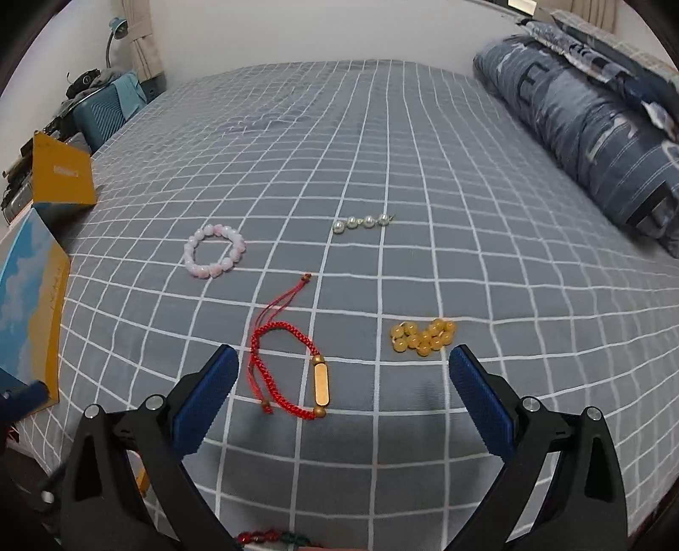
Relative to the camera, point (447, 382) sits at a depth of 0.165 meters.
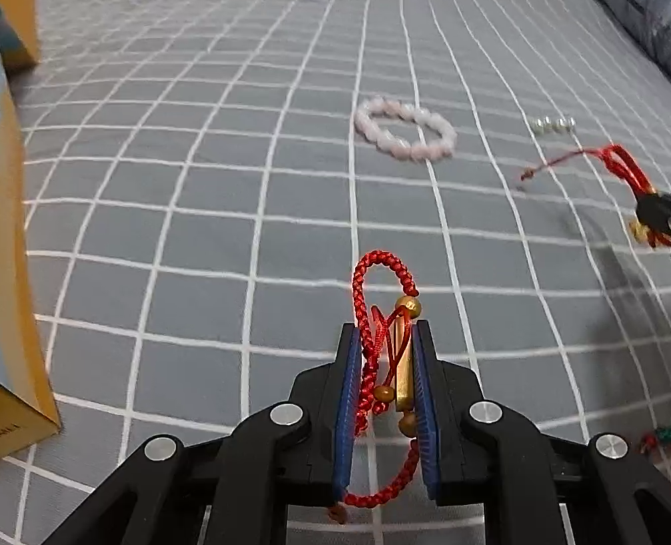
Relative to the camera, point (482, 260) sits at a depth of 0.209 meters.
